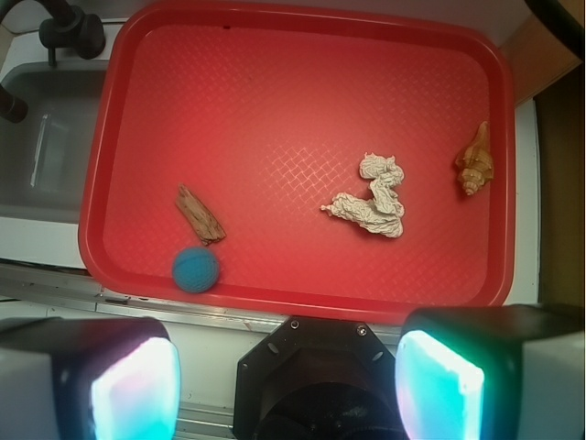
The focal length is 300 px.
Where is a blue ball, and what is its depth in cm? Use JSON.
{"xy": [196, 268], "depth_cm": 25.5}
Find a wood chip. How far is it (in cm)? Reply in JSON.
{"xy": [201, 215], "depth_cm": 27.8}
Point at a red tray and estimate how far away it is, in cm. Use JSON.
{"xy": [275, 83], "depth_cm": 30.3}
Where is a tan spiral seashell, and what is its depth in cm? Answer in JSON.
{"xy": [475, 160], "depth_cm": 26.2}
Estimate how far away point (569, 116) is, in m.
0.260
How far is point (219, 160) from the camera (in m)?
0.297
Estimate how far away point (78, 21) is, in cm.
28.3
